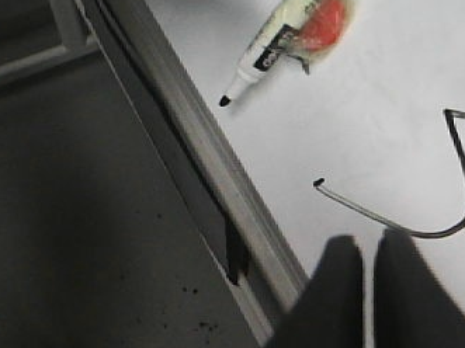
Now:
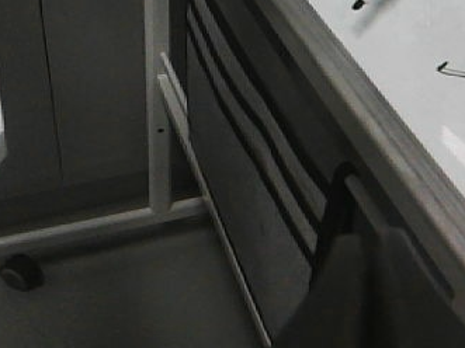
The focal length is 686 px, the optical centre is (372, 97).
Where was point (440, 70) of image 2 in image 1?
[316, 187]
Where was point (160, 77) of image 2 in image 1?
out of view
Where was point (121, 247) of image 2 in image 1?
[43, 84]
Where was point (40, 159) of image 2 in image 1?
out of view
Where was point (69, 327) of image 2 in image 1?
[9, 171]
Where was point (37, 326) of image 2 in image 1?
out of view
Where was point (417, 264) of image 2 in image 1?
on the gripper
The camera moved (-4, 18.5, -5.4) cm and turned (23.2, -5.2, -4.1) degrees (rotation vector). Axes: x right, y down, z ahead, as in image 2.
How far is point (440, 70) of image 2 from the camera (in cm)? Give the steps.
In image 1: (316, 187)
Lens distortion: small
Corrected for the turn = (316, 187) rotated by (-23.2, 5.2, 4.1) degrees = (357, 500)
Shift in y = 500 − 70 = 430 px
Pixels from centre = 500 − 97 = 403 px
Depth = (focal length × move down − pixels from centre × move ahead) ÷ shift = (686 × 18.5 − 403 × (-5.4)) ÷ 430 = (12691 − (-2176.2)) ÷ 430 = 14867.2 ÷ 430 = 34.6 cm
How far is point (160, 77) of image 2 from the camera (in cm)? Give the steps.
In image 1: out of view, so can't triangulate
Estimated depth ≈ 111.8 cm
